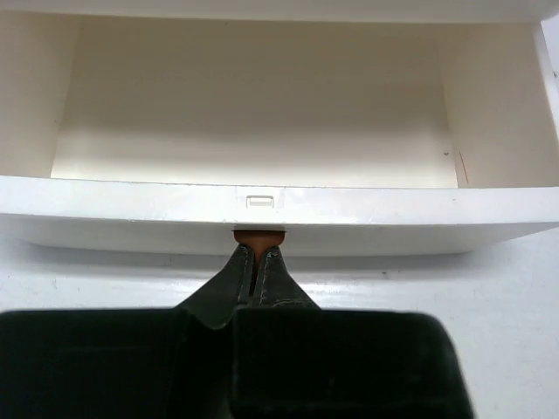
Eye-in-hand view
Say the depth of the spot at pixel [173, 216]. Approx. 11.4 centimeters
what is distance of the spot at pixel [545, 336] to the camera Approx. 18.5 centimeters
What's the depth of the spot at pixel [94, 133] in this frame? Approx. 20.1 centimeters
Tell me how far into the scene the spot at pixel [139, 274] sits, measured from the camera. Approx. 18.2 centimeters
Give the 3D distance separating the spot at pixel [94, 133] and the spot at pixel [532, 375]. Approx. 27.7 centimeters
Which is farther away in this picture, the spot at pixel [79, 218] or the spot at pixel [532, 375]? The spot at pixel [532, 375]
how far apart the spot at pixel [139, 274] and the spot at pixel [189, 167] Approx. 6.6 centimeters
Estimate how far from the lens the spot at pixel [189, 167] is. Approx. 19.9 centimeters
